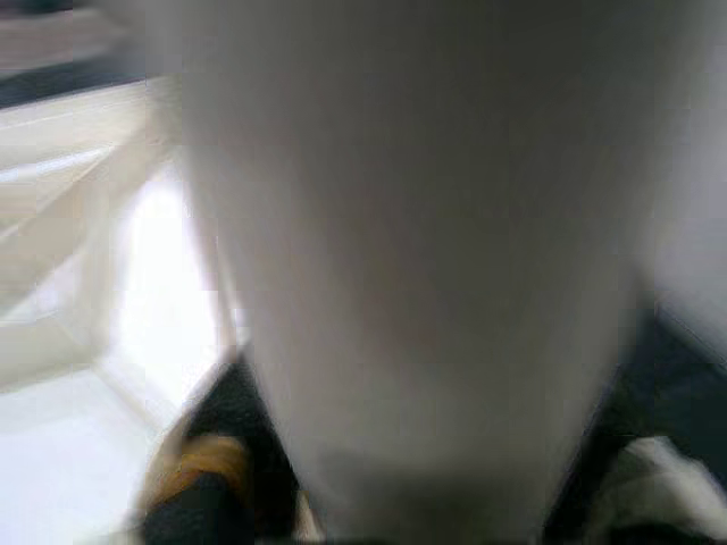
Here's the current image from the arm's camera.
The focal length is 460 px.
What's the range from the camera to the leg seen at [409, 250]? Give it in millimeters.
71
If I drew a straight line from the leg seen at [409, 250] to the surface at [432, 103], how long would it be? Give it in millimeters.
21
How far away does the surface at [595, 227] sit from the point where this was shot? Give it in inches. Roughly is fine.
2
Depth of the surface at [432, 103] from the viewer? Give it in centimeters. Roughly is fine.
6
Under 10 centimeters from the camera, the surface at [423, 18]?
yes
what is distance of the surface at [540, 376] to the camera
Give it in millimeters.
64
